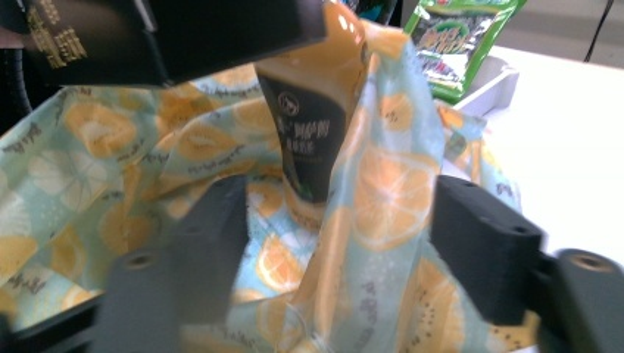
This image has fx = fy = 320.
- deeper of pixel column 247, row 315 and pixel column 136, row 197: Pixel column 136, row 197.
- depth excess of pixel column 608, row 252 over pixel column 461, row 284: 104 mm.
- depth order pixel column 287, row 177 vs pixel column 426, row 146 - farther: Pixel column 287, row 177.
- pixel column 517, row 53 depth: 456 mm.
